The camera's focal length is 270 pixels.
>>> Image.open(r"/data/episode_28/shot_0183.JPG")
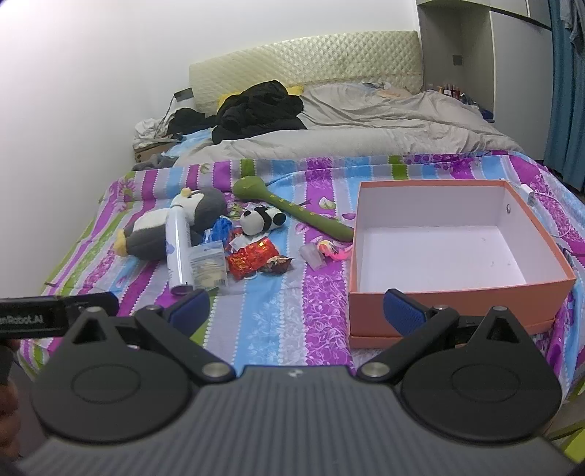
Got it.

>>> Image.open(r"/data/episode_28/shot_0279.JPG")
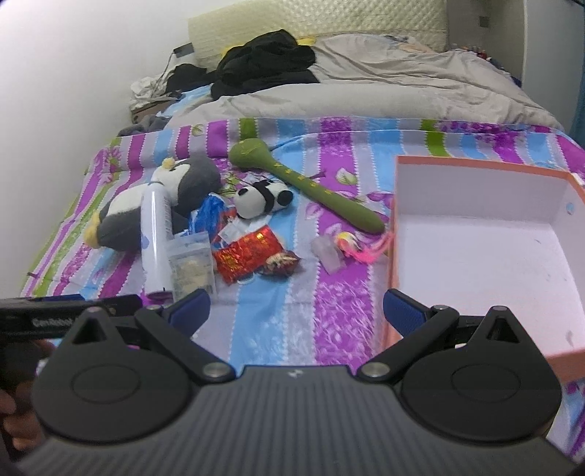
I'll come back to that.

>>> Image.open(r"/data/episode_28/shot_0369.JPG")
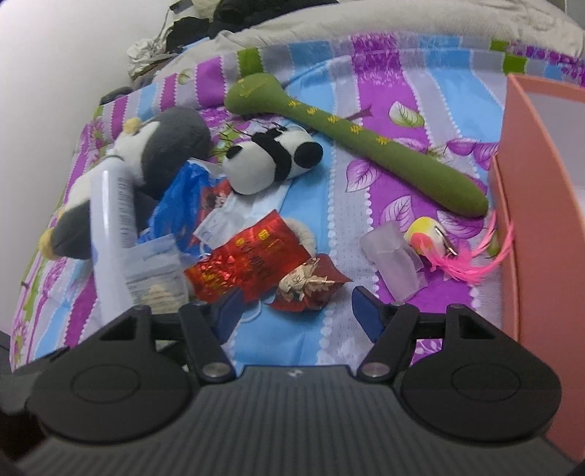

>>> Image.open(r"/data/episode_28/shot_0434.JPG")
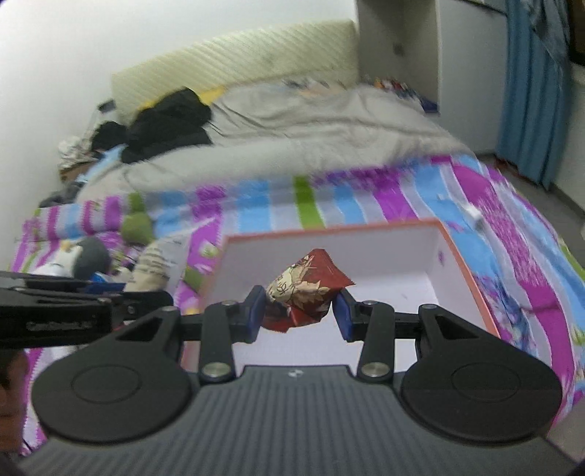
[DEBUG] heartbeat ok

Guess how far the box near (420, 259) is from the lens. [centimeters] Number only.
41.5
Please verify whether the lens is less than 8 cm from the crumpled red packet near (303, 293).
No
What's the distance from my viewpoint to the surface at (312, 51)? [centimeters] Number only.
157.1
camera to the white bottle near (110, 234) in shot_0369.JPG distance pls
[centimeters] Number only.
24.6
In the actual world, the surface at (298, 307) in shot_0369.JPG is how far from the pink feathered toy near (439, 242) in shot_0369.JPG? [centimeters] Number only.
12.0
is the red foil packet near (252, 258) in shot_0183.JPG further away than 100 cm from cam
No
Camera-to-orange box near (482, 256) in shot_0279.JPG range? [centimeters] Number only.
34.6
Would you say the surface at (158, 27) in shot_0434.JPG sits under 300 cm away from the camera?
Yes
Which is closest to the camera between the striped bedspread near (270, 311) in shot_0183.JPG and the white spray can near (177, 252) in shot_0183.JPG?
striped bedspread
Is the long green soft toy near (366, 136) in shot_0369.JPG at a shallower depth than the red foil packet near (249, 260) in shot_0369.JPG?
No
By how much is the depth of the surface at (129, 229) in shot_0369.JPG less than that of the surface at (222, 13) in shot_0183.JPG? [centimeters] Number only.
130.7
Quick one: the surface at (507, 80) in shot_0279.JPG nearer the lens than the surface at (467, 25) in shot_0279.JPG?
Yes
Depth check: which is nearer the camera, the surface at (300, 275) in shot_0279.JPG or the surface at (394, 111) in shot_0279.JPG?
surface at (300, 275) in shot_0279.JPG
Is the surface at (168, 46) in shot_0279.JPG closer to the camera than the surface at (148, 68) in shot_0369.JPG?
No
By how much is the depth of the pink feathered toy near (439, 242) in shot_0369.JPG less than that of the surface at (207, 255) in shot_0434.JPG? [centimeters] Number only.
35.4
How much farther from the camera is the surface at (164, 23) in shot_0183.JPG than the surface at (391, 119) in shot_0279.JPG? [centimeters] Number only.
96.2
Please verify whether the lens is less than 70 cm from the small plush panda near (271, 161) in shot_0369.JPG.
Yes
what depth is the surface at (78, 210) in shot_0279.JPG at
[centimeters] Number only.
71.1
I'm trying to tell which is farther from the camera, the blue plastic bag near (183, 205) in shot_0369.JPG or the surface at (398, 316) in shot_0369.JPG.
blue plastic bag near (183, 205) in shot_0369.JPG
